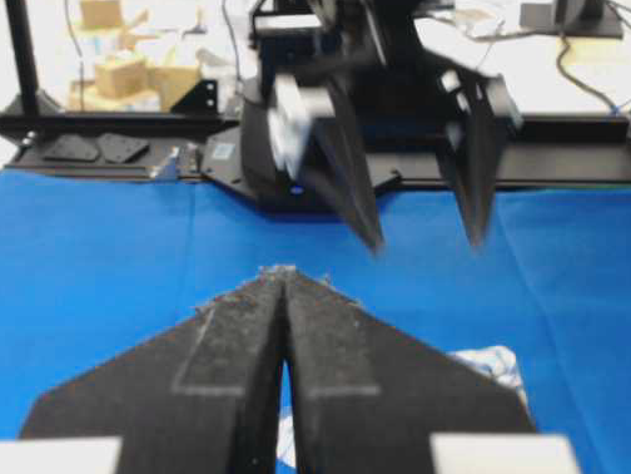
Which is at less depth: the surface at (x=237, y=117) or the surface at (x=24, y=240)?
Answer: The surface at (x=24, y=240).
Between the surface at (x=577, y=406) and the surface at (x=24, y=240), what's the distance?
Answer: 50.6 cm.
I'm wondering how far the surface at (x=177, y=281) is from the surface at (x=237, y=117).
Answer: 39.8 cm.
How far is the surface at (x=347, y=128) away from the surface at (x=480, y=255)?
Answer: 37.5 cm.
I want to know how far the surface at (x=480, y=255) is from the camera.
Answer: 73.0 cm.
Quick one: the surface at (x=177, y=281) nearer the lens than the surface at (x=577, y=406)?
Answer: No.
